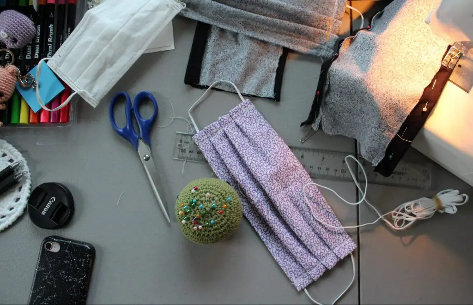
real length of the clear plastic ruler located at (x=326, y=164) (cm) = 31.2
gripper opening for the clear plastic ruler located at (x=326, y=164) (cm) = 3.2
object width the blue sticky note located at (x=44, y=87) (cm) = 4.9
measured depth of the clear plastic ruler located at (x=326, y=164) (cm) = 66.0
